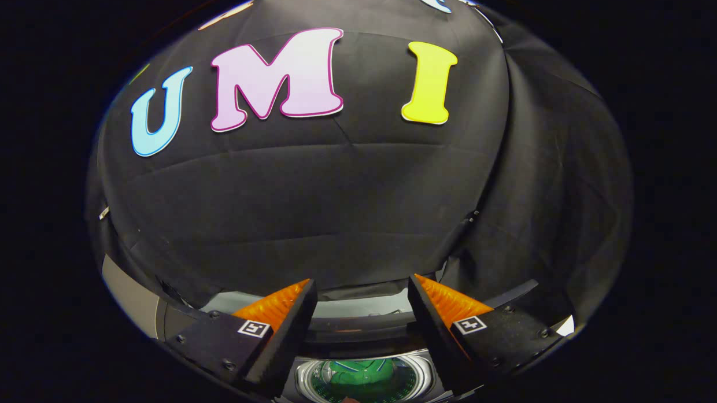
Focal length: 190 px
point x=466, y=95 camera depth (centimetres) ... 42
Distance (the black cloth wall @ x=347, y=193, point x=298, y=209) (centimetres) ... 16
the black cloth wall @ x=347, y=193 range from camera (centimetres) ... 55
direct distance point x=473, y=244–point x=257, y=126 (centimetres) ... 94
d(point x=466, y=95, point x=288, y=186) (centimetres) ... 63
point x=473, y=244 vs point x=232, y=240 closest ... point x=232, y=240
